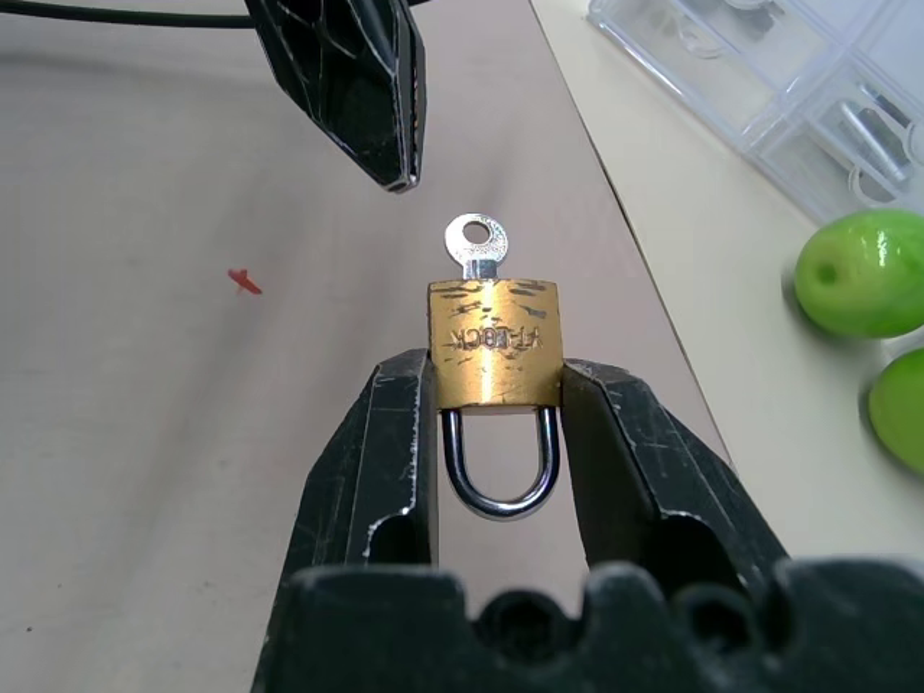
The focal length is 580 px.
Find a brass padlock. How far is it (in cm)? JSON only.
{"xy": [495, 328], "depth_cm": 10.4}
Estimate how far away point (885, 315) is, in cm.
29.7
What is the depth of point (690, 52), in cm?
38.2
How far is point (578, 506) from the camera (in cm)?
9.9
